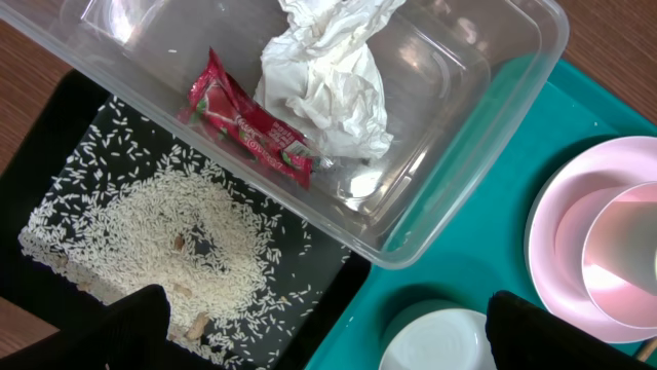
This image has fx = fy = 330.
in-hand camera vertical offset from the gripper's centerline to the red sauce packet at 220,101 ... 18 mm up
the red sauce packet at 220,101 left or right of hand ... left
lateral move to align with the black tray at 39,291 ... 251 mm left
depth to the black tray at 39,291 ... 286 mm
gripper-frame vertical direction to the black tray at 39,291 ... down
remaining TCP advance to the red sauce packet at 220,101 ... 188 mm
